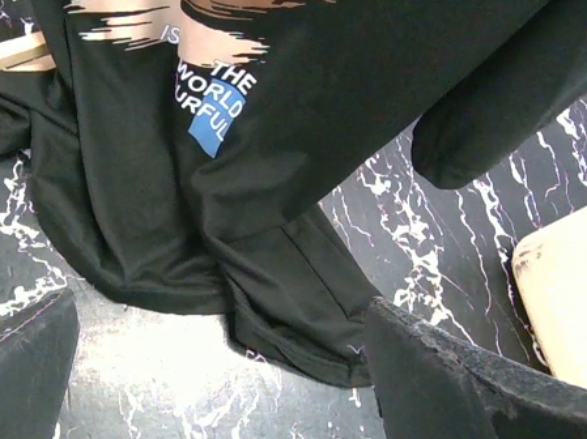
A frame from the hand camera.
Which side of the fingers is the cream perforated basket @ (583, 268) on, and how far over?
Just about 29.1 centimetres to the right.
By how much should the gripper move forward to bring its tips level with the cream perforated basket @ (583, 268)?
The cream perforated basket @ (583, 268) is 16.7 centimetres ahead.
